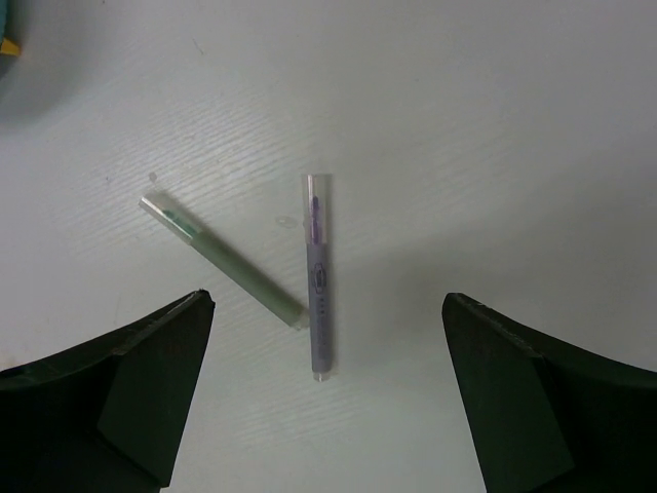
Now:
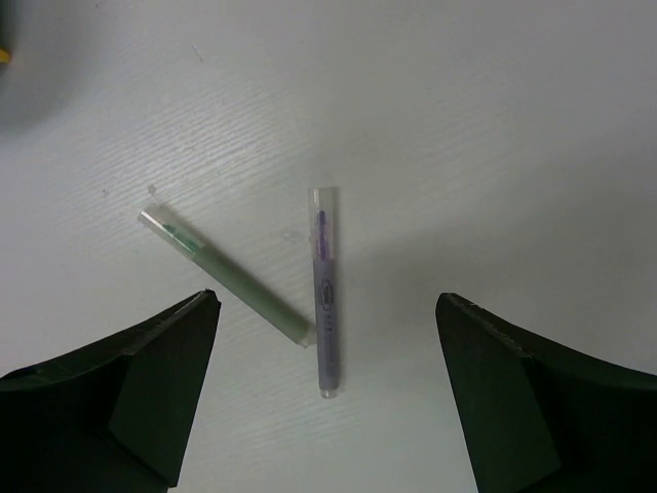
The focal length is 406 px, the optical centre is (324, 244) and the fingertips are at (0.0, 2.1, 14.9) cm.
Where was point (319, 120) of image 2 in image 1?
[314, 111]
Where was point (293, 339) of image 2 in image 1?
[287, 322]
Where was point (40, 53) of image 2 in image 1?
[48, 47]
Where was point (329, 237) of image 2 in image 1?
[322, 222]
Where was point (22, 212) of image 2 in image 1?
[27, 199]
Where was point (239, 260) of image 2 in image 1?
[235, 245]
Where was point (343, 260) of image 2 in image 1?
[336, 246]
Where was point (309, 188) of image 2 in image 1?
[303, 174]
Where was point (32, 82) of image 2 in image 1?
[40, 74]
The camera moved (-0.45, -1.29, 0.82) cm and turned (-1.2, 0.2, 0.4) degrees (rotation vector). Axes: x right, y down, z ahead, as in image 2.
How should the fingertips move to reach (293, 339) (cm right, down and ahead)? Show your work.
Match in image 1: (287, 322)
Lens distortion: small
With the camera's turn undone = (287, 322) rotated by (1.2, -0.2, -0.4) degrees = (286, 314)
Shift in y = 314 − 339 = -25 px
Pixels from centre = 314 − 244 = 70 px
Depth = (focal length × move down − pixels from centre × move ahead) ÷ shift = (406 × (-1.29) − 70 × 0.82) ÷ (-25) = (-523.74 − 57.4) ÷ (-25) = -581.14 ÷ (-25) = 23.2 cm
Right of the camera = (x − centre x) × depth ÷ focal length = (293 − 324) × 23.2 ÷ 406 = -1.8 cm
Down from the camera = (y − centre y) × depth ÷ focal length = (339 − 244) × 23.2 ÷ 406 = 5.4 cm
Offset = (right, down, depth) − fingertips = (-1.8, 5.4, 23.2) − (0.0, 2.1, 14.9) = (-1.8, 3.3, 8.3) cm
Would closing now pinch that exact spot? no
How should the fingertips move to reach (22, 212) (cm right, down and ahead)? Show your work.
Match in image 1: (27, 199)
Lens distortion: small
With the camera's turn undone = (27, 199) rotated by (1.2, -0.2, -0.4) degrees = (24, 192)
Shift in y = 192 − 212 = -20 px
Pixels from centre = 192 − 244 = -52 px
Depth = (focal length × move down − pixels from centre × move ahead) ÷ shift = (406 × (-1.29) − (-52) × 0.82) ÷ (-20) = (-523.74 − (-42.64)) ÷ (-20) = -481.1 ÷ (-20) = 24.1 cm
Right of the camera ≈ -18.3 cm
Down from the camera ≈ -2.0 cm
Offset = (right, down, depth) − fingertips = (-18.3, -2.0, 24.1) − (0.0, 2.1, 14.9) = (-18.3, -4.1, 9.2) cm
Would closing now pinch that exact spot? no
